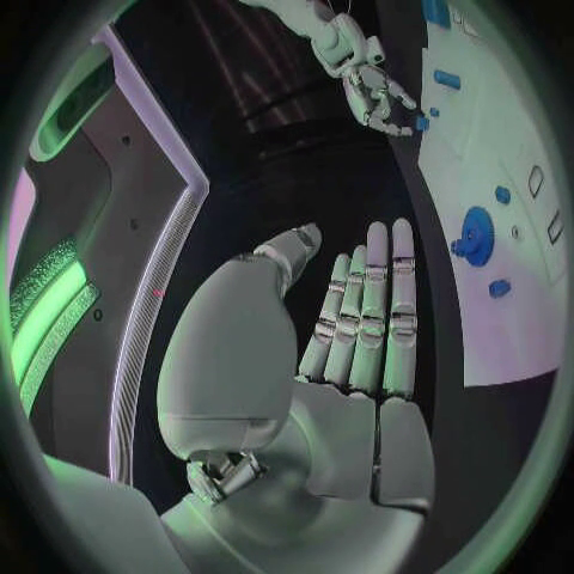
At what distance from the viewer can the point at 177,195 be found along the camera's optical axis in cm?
113.6

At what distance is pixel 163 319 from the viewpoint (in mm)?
942

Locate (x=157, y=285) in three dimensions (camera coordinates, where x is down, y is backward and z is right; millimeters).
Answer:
(-11, -964, -994)

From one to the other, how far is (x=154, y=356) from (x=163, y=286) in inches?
16.84

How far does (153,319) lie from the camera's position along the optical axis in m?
0.916

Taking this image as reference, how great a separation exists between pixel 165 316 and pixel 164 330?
0.297ft

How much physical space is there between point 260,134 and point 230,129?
1.004 ft

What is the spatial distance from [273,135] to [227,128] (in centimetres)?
45.8

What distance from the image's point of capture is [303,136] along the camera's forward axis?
116.5 cm

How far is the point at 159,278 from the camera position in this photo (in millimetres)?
986

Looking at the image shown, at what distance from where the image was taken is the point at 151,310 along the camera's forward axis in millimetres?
907

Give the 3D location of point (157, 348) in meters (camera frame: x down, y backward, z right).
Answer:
(0.346, -0.866, -0.928)

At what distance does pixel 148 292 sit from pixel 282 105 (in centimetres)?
159.0

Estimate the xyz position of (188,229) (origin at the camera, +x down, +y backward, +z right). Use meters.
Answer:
(-0.412, -1.224, -0.897)

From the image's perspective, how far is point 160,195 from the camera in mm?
992

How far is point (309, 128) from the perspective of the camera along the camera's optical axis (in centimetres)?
111.1

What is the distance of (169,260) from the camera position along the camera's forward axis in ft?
3.478
